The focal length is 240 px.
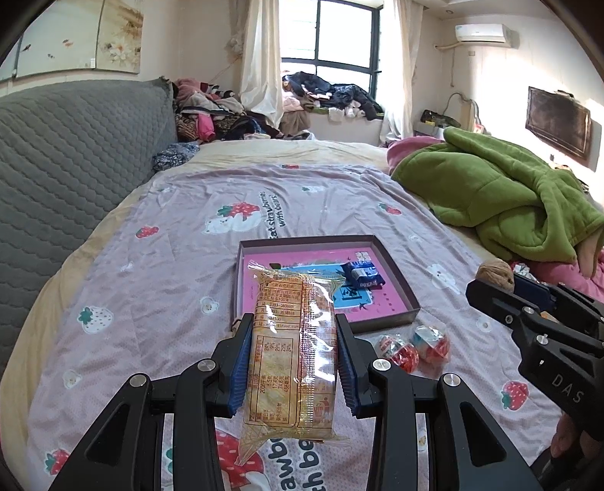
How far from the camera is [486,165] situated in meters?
0.59

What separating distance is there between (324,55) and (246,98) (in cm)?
161.0

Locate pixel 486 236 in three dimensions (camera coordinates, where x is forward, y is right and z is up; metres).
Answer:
(0.581, 0.580, 0.037)

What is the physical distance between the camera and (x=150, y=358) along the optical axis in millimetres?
266

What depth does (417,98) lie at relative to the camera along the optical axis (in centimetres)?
244.9

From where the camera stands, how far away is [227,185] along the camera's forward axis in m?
0.78

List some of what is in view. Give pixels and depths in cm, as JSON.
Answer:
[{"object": "biscuit pack", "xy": [291, 352], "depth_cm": 9.2}, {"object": "bed", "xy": [147, 303], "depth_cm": 35.0}]

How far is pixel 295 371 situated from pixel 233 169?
0.91 m

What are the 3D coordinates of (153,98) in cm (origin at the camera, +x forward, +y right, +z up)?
(106.1, -91.6, 94.2)

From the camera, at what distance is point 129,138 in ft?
2.68

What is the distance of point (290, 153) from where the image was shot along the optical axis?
4.075 ft

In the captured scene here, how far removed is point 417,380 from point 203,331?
32.7cm

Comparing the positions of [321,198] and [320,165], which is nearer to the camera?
[321,198]

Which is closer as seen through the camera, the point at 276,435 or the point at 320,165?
the point at 276,435

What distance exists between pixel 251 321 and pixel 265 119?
7.770 ft

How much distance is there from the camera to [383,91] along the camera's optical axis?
2695mm

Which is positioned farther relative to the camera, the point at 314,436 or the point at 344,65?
the point at 344,65

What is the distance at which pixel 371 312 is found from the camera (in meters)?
0.38
